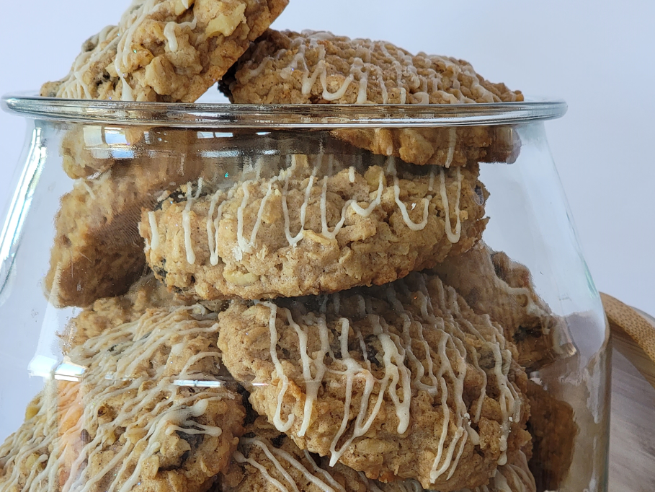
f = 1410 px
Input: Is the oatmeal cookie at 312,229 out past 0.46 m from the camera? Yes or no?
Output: No.
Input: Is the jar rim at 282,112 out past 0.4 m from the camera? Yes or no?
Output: No.
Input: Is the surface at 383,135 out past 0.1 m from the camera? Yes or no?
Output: Yes.
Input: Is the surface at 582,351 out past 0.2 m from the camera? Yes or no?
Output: Yes.
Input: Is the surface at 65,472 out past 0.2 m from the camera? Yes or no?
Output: Yes.
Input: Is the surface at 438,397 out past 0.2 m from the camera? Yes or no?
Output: Yes.
